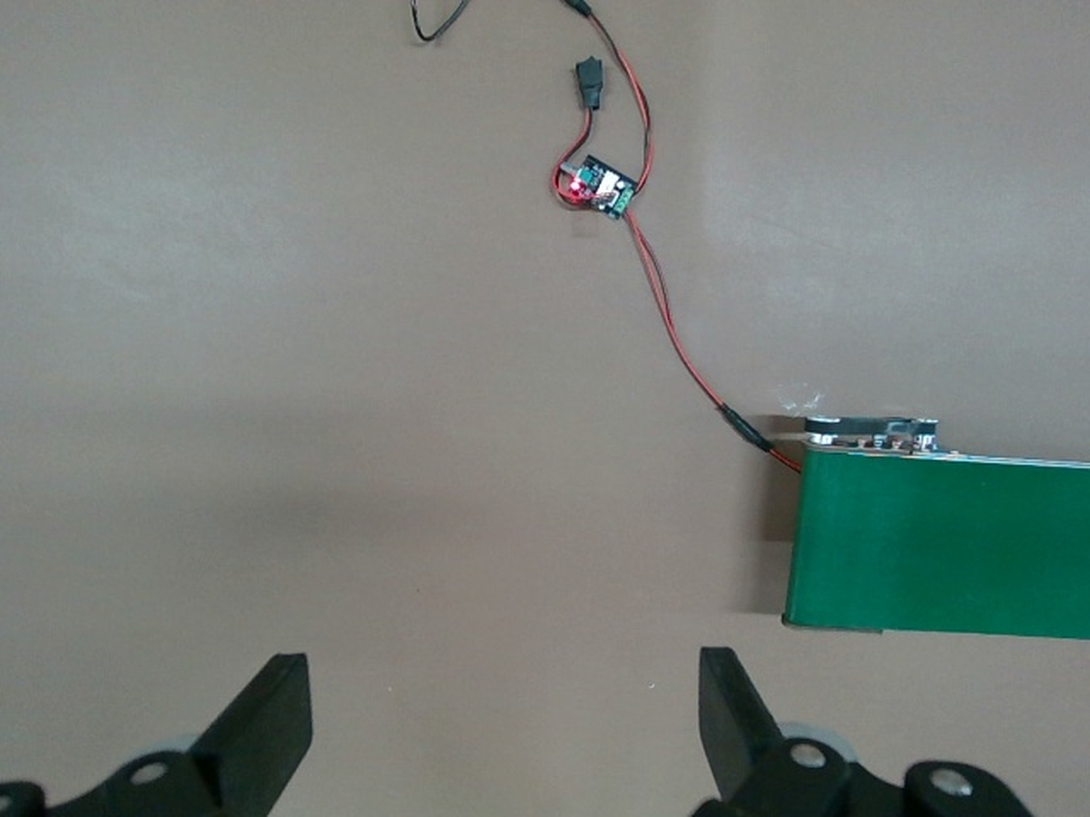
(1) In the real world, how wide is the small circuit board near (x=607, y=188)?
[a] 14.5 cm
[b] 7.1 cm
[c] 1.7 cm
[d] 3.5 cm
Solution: [d]
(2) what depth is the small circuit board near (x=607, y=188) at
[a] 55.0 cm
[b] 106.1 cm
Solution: [a]
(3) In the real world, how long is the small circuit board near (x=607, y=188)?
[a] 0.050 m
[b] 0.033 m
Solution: [a]
